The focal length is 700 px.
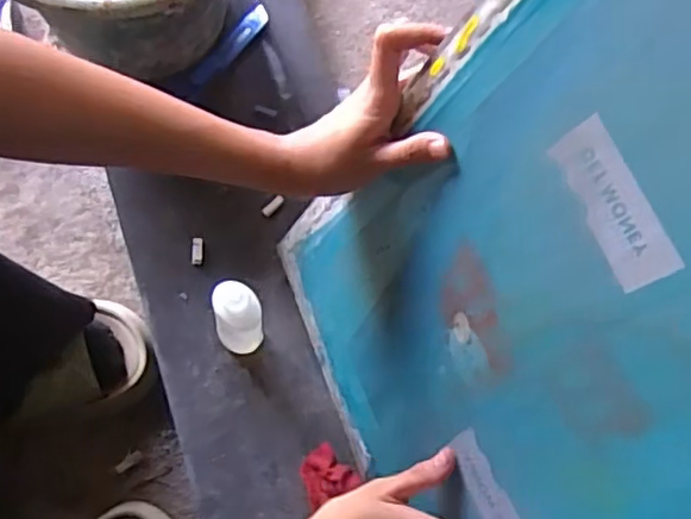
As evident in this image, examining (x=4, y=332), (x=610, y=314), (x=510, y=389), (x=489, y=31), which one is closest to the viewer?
(x=610, y=314)

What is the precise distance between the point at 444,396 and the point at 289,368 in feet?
0.558

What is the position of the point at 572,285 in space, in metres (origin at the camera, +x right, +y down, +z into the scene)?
(0.105, 0.012, 0.330)

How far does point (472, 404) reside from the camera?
40.8 centimetres

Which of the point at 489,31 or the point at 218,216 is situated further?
the point at 218,216

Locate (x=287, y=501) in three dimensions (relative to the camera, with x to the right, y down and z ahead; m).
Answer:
(-0.044, 0.181, 0.522)

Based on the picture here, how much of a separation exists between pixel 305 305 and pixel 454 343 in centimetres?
16.8

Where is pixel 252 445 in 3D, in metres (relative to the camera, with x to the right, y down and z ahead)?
(-0.072, 0.144, 0.540)

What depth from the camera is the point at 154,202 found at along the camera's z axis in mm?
605

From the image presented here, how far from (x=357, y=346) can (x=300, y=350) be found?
75mm

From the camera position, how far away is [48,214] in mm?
663

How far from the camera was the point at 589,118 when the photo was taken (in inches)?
12.23

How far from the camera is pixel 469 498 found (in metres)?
0.418

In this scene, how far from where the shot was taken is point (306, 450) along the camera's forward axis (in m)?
0.541

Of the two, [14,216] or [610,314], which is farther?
[14,216]

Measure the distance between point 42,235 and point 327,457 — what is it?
0.347m

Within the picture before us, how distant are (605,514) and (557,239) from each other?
5.32 inches

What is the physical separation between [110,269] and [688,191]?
512 mm

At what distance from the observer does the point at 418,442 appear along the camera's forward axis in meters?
0.451

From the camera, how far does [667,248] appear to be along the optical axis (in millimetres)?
290

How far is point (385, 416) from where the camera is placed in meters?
0.483

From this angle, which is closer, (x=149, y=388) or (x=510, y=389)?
(x=510, y=389)

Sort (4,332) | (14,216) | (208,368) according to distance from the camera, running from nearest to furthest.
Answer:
1. (4,332)
2. (208,368)
3. (14,216)
